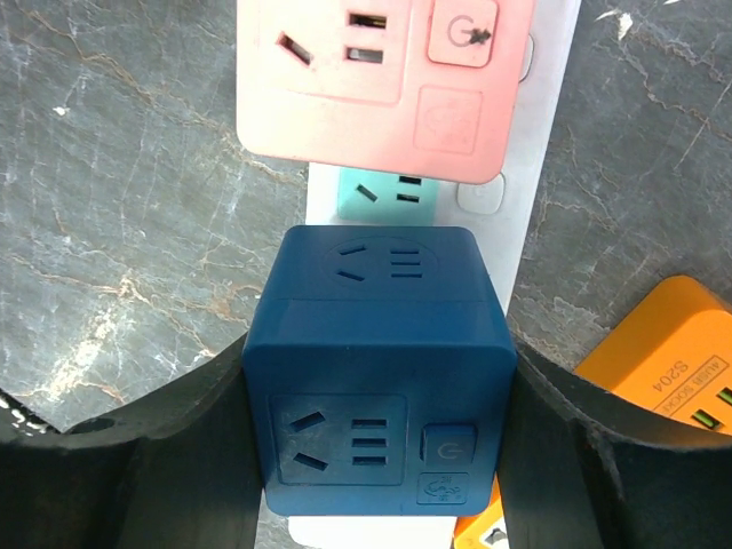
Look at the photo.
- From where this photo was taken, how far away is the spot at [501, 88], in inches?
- 3.9 inches
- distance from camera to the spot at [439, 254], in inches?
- 5.3 inches
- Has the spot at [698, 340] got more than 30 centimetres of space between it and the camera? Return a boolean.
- false
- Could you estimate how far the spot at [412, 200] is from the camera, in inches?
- 6.8 inches
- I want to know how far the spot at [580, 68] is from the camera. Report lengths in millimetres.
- 172 millimetres
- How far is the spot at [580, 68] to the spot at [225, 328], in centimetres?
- 18.7 centimetres
